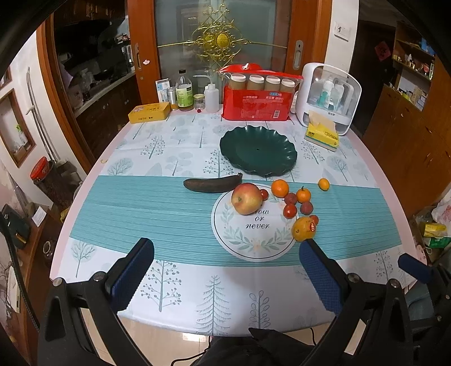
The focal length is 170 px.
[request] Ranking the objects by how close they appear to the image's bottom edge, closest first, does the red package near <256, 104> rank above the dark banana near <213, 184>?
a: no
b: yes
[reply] a
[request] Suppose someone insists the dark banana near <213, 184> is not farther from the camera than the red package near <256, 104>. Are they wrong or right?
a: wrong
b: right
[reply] b
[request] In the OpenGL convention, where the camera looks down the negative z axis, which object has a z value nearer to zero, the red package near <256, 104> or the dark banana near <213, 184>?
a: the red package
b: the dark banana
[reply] b
